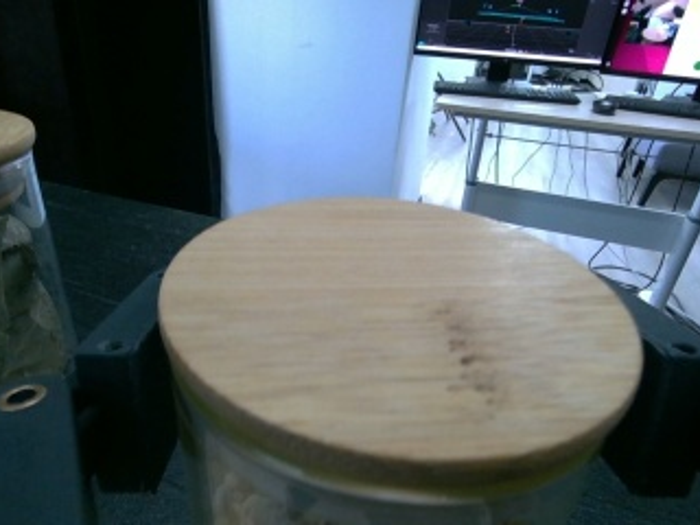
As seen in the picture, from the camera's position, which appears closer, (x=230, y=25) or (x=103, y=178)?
(x=103, y=178)

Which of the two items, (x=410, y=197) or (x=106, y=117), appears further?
(x=410, y=197)

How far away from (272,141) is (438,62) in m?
0.753

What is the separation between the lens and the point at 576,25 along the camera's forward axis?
5.016ft

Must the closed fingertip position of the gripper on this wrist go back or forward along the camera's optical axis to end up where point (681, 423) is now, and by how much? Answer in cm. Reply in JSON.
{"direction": "back", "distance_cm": 4.4}

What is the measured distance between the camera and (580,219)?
1762mm

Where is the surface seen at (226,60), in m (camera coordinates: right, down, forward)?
(-0.448, -0.732, 1.694)

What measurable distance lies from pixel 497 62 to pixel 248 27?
34.01 inches

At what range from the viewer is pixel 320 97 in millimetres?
1693

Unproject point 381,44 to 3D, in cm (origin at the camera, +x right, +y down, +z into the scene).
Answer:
(10.4, -72.2, 157.7)

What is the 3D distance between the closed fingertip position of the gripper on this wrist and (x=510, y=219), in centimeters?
181.6

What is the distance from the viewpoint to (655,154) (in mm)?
2819

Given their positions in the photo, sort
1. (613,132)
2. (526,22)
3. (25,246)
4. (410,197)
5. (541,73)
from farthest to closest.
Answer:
(410,197)
(541,73)
(526,22)
(613,132)
(25,246)

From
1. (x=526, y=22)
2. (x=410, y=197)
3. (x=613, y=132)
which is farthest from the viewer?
(x=410, y=197)

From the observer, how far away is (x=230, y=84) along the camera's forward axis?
68.30 inches

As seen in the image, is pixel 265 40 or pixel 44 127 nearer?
pixel 44 127

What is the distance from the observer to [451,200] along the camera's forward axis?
9.007 feet

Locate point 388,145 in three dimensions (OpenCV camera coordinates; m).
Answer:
(0.136, -0.421, 1.716)

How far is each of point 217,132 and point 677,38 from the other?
1552mm

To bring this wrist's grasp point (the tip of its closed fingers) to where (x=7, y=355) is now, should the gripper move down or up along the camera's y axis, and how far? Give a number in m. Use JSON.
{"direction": "down", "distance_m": 0.019}

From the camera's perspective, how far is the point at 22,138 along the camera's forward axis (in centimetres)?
11.8

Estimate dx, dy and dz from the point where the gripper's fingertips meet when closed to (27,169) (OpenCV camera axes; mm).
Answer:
(-90, -31, 9)

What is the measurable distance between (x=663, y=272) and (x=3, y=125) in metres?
2.042

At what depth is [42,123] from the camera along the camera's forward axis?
4.408ft

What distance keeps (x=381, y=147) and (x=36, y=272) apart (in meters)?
1.658

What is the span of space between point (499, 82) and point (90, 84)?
133.3cm

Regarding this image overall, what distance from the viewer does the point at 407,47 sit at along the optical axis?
1.564 meters
